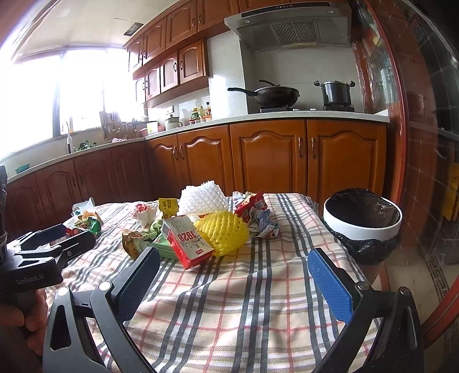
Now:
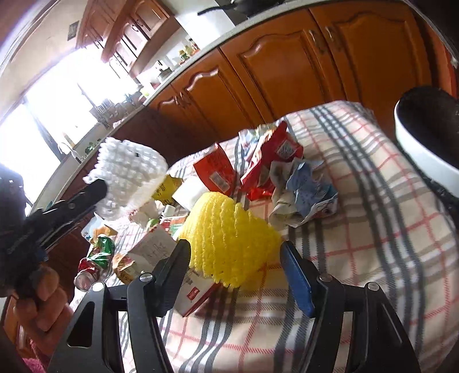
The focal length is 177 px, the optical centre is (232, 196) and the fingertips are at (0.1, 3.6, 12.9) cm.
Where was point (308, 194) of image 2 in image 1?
[266, 222]
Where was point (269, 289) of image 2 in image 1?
[240, 260]
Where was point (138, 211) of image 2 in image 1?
[145, 211]
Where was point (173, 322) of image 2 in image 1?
[169, 277]
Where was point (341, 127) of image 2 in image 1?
[291, 206]
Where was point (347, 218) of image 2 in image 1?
[282, 239]
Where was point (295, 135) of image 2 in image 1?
[265, 201]
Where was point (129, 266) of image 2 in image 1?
[138, 238]
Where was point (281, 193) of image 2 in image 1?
[252, 223]
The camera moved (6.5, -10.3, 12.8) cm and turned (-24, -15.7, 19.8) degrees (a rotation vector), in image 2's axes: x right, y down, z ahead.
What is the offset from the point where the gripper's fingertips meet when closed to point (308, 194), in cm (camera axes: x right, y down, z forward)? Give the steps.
Same point in image 1: (266, 222)
Lens distortion: small
Without the rotation = (266, 222) rotated by (24, 15.7, -19.8) degrees = (317, 121)
Parallax in y = 121 - 194 = -73 px
Pixels from centre = 121 - 196 = -75 px
Depth = (focal length × move down - pixels from centre × move ahead) / parallax = (177 × (-10.3) - (-75) × 12.8) / (-73) = (-1823.1 - (-960)) / (-73) = -863.1 / (-73) = 11.8 cm
Right of the camera ≈ 5.4 cm
Down from the camera ≈ -0.1 cm
Offset = (right, down, depth) - fingertips = (5.4, -0.1, 11.8) - (0.1, 3.6, 12.9) = (5.3, -3.7, -1.1) cm
Between the fingers? no
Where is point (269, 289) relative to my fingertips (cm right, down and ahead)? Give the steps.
Same point in image 1: (240, 260)
Lens distortion: large, but it has little effect on this depth
Without the rotation = (240, 260) rotated by (24, 15.7, -19.8) degrees = (297, 171)
Parallax in y = 171 - 289 = -118 px
Pixels from centre = 171 - 196 = -25 px
Depth = (focal length × move down - pixels from centre × move ahead) / parallax = (177 × (-10.3) - (-25) × 12.8) / (-118) = (-1823.1 - (-320)) / (-118) = -1503.1 / (-118) = 12.7 cm
Right of the camera ≈ 3.0 cm
Down from the camera ≈ 7.6 cm
Offset = (right, down, depth) - fingertips = (3.0, 7.6, 12.7) - (0.1, 3.6, 12.9) = (2.9, 4.0, -0.2) cm
Between the fingers? no
